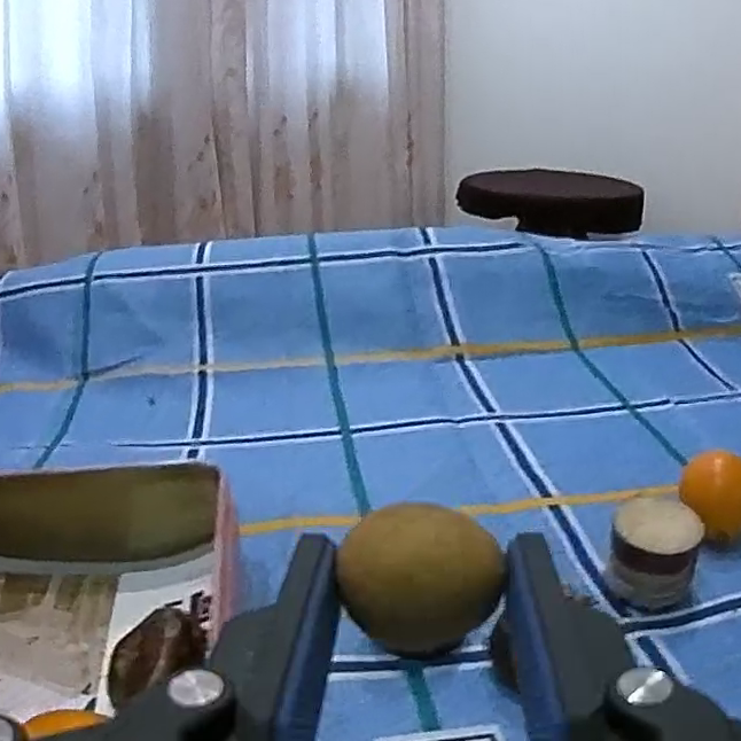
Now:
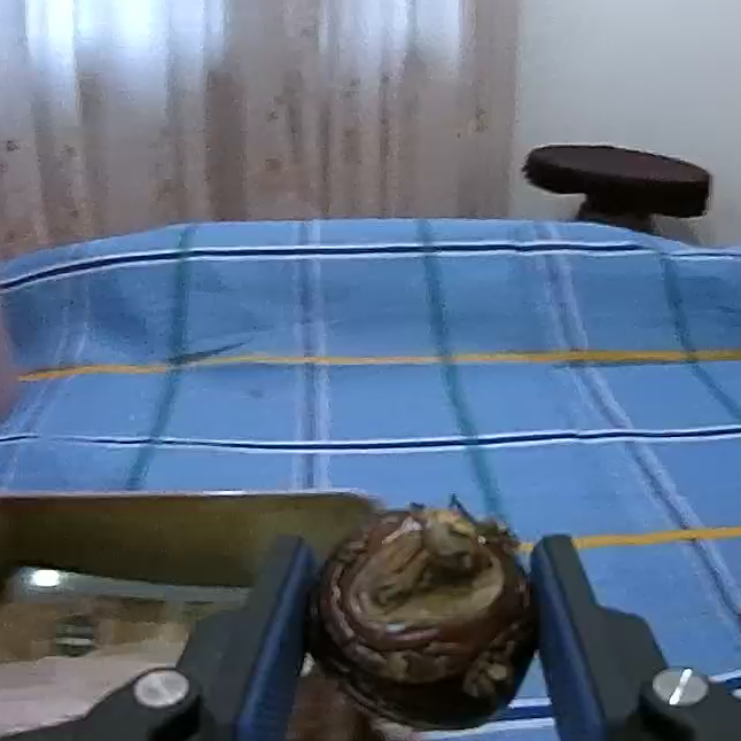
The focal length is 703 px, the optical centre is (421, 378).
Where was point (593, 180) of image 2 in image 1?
[524, 202]
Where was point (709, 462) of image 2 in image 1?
[579, 438]
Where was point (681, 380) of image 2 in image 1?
[561, 366]
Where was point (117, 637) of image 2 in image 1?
[2, 606]
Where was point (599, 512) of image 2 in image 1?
[460, 484]
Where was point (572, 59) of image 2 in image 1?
[502, 85]
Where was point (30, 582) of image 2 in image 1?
out of view
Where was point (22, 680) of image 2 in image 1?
out of view
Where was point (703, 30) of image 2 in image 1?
[629, 48]
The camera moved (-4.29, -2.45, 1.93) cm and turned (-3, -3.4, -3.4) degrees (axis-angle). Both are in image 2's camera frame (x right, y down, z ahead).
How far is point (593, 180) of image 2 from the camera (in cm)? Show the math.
Match in image 1: (524, 202)
Lens distortion: too large to triangulate
Depth by eye ≈ 199.8 cm
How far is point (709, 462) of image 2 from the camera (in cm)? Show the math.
Match in image 1: (579, 438)
Lens distortion: too large to triangulate
Depth by eye ≈ 32.5 cm
